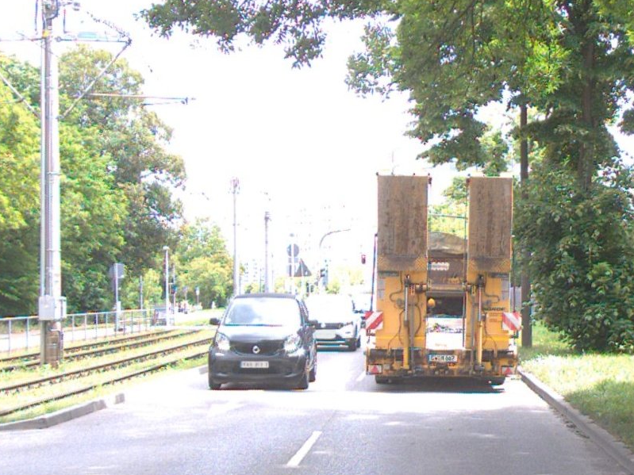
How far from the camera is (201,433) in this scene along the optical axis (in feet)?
47.9

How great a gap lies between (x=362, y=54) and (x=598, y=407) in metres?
5.78

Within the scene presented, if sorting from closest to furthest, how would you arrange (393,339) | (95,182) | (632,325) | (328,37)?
(328,37)
(393,339)
(632,325)
(95,182)

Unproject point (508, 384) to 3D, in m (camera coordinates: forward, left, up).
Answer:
(22.51, -3.39, -2.48)

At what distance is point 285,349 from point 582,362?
5932 mm

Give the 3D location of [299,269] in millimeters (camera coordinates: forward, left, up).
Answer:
(57033, 744, -1340)

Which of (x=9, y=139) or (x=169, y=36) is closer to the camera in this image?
(x=169, y=36)

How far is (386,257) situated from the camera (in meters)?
20.6

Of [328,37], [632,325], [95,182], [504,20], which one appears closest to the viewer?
[328,37]

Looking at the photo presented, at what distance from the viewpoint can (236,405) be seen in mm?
18261

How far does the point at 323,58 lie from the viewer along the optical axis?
14773 mm

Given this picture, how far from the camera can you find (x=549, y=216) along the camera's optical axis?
2893cm

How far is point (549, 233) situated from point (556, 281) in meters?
1.17

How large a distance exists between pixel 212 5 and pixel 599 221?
17.0 m

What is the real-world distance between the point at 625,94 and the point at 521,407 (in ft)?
42.1

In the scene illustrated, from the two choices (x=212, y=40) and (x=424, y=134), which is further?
(x=424, y=134)

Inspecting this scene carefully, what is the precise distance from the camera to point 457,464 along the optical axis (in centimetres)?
1191

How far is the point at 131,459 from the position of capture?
12440 mm

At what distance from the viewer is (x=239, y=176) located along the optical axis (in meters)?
72.4

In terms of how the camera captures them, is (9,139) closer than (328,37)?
No

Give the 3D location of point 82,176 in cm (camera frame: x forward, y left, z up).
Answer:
(7452, 1311, 324)

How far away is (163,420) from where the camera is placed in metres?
16.1

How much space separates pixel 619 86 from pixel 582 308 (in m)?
7.45
